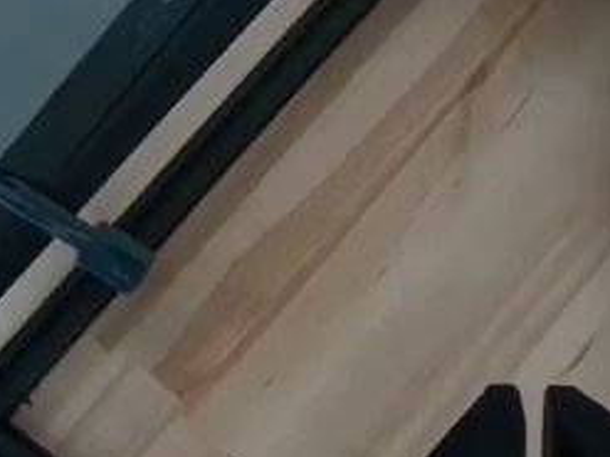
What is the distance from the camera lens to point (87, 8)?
4.400 feet

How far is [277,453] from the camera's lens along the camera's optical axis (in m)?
0.412

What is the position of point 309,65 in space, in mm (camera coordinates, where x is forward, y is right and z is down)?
(425, 5, -83)

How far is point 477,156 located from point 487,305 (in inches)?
3.11

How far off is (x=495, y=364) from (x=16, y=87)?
3.618 ft

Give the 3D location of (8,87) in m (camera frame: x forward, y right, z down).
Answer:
(1.338, -0.434, -0.208)

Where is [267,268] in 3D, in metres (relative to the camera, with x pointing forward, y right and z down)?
(0.424, -0.017, 0.021)

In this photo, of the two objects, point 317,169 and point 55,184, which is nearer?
point 317,169

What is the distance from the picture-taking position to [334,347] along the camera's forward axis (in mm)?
415

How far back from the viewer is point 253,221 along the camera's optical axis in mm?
427

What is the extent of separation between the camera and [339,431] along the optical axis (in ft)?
1.346

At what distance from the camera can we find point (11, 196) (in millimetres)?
401

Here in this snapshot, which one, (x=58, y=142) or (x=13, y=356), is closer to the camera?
(x=13, y=356)

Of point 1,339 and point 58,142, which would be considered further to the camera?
point 58,142

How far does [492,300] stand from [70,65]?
106.0 centimetres

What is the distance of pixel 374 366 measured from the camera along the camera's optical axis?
1.353 ft

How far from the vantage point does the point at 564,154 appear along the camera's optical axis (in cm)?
41.6

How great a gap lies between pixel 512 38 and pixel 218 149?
0.166 metres

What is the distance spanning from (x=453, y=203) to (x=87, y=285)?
186mm

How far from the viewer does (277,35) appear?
0.423 m

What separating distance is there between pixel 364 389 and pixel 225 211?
0.380 ft
